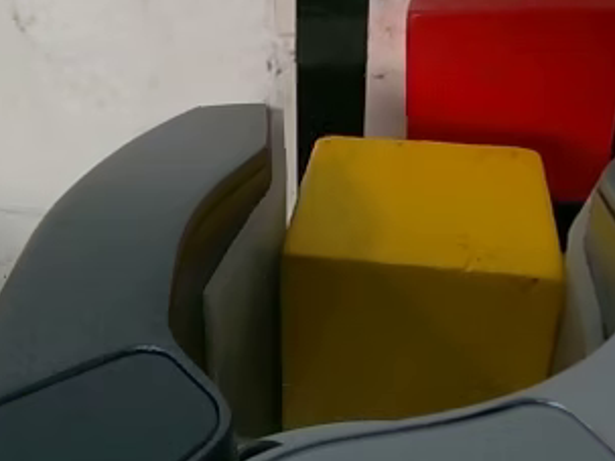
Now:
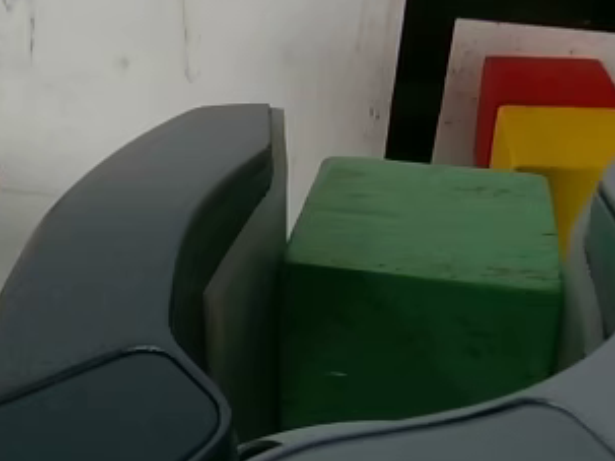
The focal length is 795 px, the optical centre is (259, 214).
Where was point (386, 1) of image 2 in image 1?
out of view
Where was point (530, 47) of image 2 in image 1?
out of view
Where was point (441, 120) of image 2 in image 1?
[371, 73]
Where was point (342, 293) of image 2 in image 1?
moved
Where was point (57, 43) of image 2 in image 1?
out of view
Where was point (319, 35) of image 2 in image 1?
out of view
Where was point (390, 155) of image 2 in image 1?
[306, 128]
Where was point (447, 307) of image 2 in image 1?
moved
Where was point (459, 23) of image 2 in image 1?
out of view
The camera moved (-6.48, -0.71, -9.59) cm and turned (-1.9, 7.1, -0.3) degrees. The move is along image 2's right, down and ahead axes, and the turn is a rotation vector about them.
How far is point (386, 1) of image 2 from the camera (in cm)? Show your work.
In image 1: out of view, so can't triangulate
Depth by eye ≈ 27.7 cm
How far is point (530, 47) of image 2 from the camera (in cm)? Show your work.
In image 1: out of view, so can't triangulate
Depth by eye ≈ 27.9 cm
